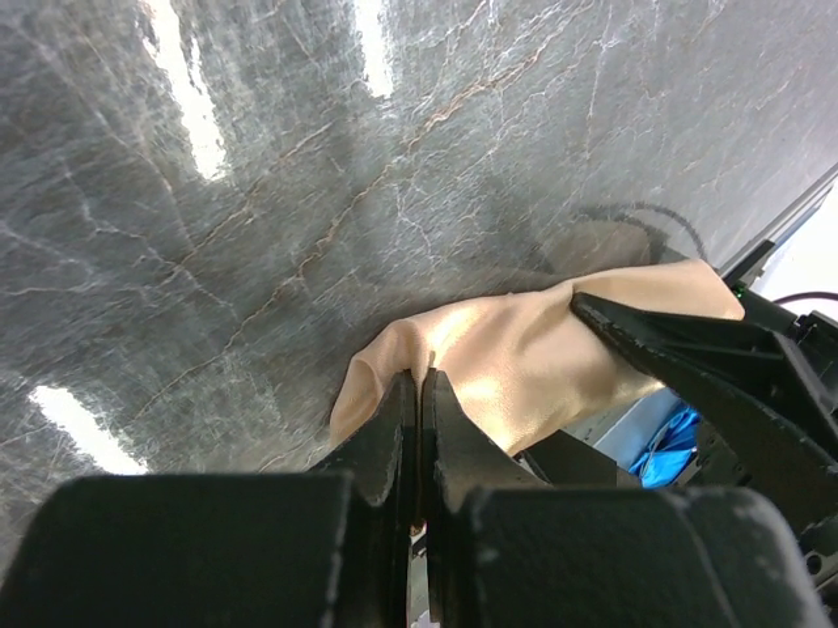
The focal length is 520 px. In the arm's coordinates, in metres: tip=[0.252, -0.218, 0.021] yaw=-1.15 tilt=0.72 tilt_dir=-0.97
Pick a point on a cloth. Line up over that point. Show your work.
Cloth: pixel (528, 372)
Going straight down, the gripper lands at: (385, 348)
Gap right in the image ≈ 0.044 m
Gap up in the image ≈ -0.024 m
Image right, in the arm's axes = (cos(yaw), sin(yaw)) = (cos(-1.15), sin(-1.15)) = (0.408, -0.913)
Image up, in the arm's axes = (-sin(yaw), cos(yaw)) = (0.913, 0.408)
Move = gap right × image right + gap up × image up = 0.044 × (0.408, -0.913) + (-0.024) × (0.913, 0.408) = (-0.004, -0.050) m
Target = tip + move = (0.252, -0.218) + (-0.004, -0.050) = (0.248, -0.268) m
Distance to move = √((-0.004)² + (-0.050)²) = 0.050 m
Lined up to begin with (within 0.02 m)? 0.050 ≥ 0.02, so no
